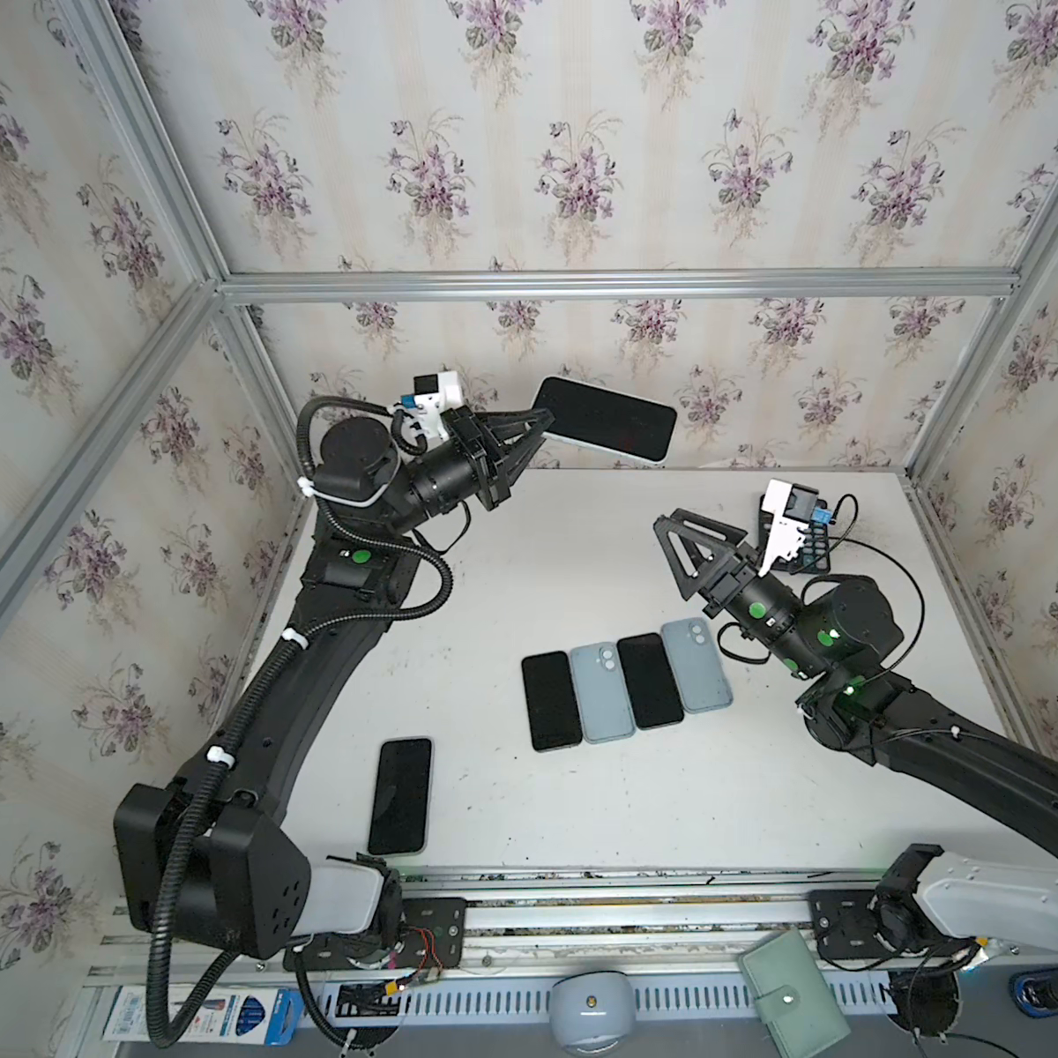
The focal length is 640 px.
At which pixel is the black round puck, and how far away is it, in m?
(927, 996), 0.720 m
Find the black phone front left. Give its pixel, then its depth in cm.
(398, 824), 80.7 cm
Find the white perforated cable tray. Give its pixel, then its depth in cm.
(697, 994), 71.0 cm
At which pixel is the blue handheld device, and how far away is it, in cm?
(1052, 992), 66.4 cm
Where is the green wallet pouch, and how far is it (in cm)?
(785, 980), 70.8 cm
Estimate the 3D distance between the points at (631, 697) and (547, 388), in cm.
47.7
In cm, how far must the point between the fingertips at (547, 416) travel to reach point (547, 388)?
3.9
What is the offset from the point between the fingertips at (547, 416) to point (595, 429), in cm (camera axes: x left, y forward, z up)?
-4.9, -0.4, -1.4
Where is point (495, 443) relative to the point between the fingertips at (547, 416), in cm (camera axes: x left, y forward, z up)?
4.6, -4.2, -3.3
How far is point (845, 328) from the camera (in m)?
1.09
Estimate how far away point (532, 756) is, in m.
0.89
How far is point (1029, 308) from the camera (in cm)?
99.7
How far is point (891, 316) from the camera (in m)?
1.07
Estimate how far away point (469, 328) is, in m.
1.08
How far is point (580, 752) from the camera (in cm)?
88.8
